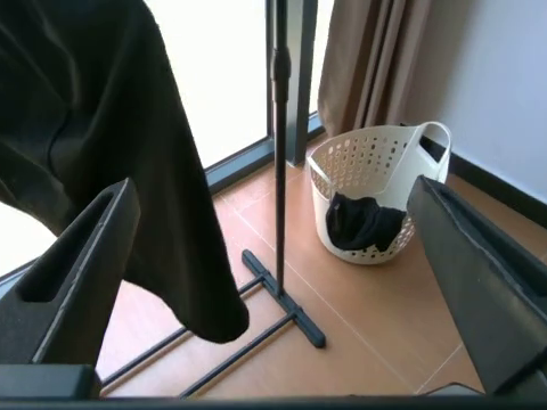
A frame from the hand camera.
<question>Need the camera-distance difference: pixel (440, 106) minus pixel (10, 216).</question>
<answer>0.28 m.</answer>
<question>Quick check: how far is pixel (496, 213) from pixel (321, 221)?</question>
<answer>0.70 m.</answer>
<question>Straight-line distance, pixel (440, 106) to pixel (10, 216)?</question>
<answer>1.70 m.</answer>
